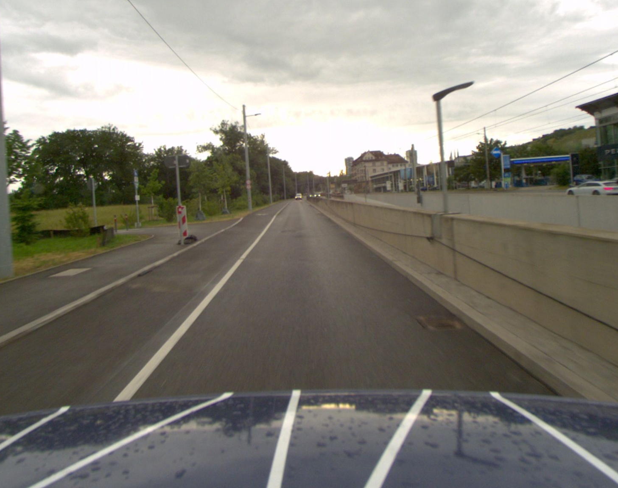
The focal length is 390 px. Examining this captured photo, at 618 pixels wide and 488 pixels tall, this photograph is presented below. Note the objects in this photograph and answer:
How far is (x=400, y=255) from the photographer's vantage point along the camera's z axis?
30.1 ft

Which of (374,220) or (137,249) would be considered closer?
(374,220)

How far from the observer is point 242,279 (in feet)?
25.9

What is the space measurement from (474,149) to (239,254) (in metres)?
77.4

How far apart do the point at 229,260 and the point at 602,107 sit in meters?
63.2

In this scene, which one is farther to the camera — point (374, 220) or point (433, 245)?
point (374, 220)

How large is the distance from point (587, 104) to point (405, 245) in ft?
200

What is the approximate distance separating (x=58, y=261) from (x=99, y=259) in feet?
3.82

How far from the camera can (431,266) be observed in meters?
6.99

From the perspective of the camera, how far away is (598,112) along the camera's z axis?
53892 mm

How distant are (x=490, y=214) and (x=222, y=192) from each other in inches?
1154

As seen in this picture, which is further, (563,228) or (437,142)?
(563,228)

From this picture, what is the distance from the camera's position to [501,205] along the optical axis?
22.5m

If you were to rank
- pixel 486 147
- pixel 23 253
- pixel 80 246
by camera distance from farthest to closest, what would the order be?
pixel 486 147, pixel 80 246, pixel 23 253

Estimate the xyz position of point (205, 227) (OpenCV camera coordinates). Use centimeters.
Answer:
(-578, -98, 2106)

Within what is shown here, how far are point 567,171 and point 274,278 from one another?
212 feet

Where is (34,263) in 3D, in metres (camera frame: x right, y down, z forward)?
(-7.57, 0.50, 10.50)

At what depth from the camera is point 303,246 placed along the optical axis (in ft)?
41.4

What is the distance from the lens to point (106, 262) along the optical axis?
10.2m

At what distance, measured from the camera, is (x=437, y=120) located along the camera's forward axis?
6270 millimetres

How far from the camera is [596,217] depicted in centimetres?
1552

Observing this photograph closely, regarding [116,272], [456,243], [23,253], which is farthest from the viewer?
[23,253]

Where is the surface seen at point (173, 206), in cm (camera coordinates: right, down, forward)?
(-954, -271, 2655)
